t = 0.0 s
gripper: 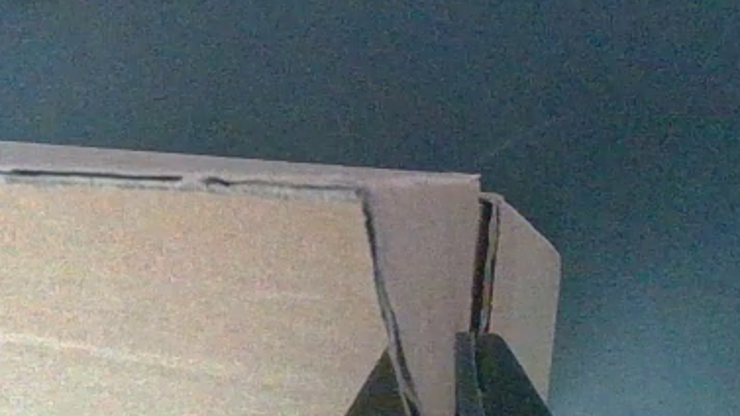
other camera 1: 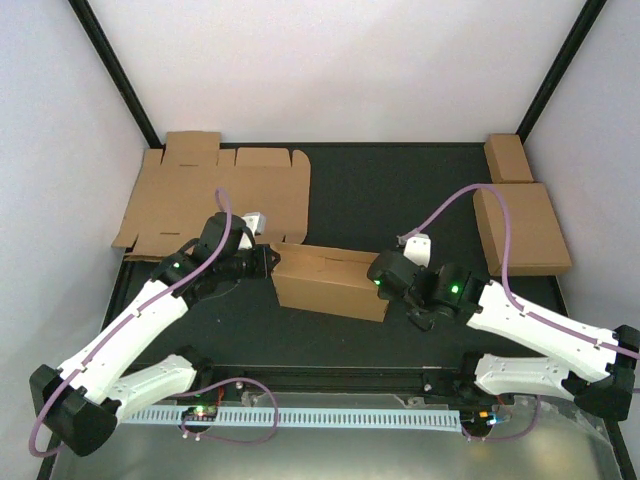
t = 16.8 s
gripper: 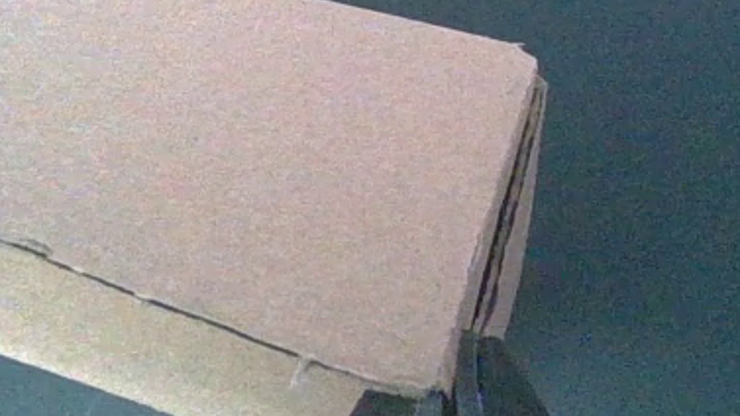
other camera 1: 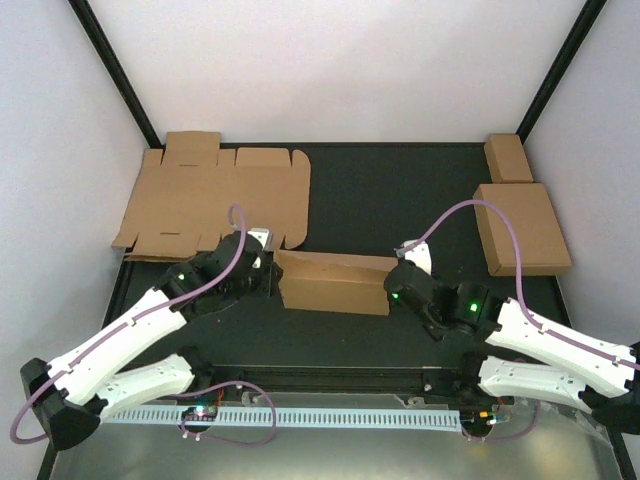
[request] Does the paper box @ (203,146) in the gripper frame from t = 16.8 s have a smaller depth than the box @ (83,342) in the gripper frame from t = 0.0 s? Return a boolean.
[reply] true
